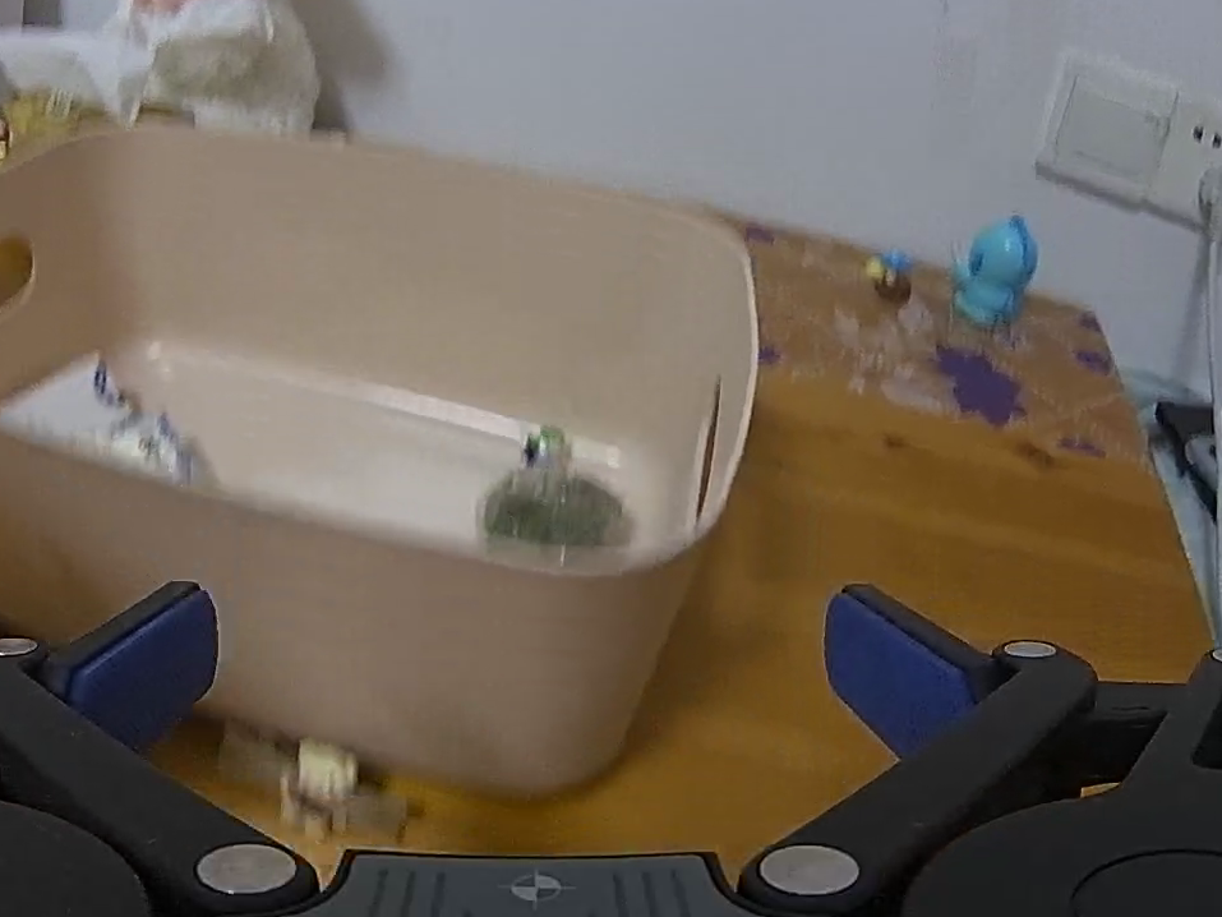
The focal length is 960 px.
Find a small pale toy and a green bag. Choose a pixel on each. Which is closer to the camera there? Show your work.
Small pale toy: pixel (318, 779), depth ~ 25.1 cm
Green bag: pixel (554, 511), depth ~ 34.7 cm
Compare the depths: 25.1 < 34.7
Answer: small pale toy
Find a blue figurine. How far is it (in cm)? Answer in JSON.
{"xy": [995, 266], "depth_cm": 54.6}
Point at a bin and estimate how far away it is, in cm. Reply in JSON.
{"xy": [414, 240], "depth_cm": 39.3}
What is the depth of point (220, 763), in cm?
26.6
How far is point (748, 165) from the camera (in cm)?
64.1
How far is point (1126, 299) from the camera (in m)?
0.601
